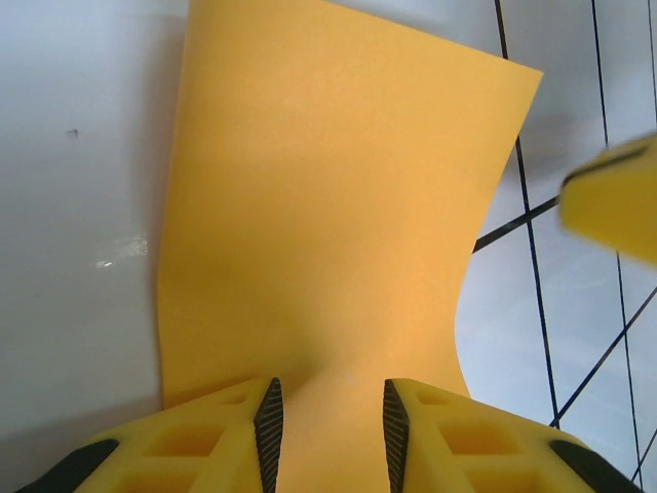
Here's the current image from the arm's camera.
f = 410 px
Question: depth from camera for the spot at pixel 68,409
I need it in mm.
Answer: about 71 mm

Question: Out of the spot at pixel 624,418 and the spot at pixel 564,333, which one is the farther away?
Answer: the spot at pixel 624,418

Question: Estimate the camera's range to the spot at pixel 397,254. I need it in mm.
Answer: about 112 mm

Question: Can you estimate how far the spot at pixel 450,318 is from the spot at pixel 358,255? I need it in mm.
Answer: about 50 mm

Question: Calculate the distance from the spot at pixel 564,333 to the spot at pixel 397,254. I need it in mm.
Answer: about 133 mm

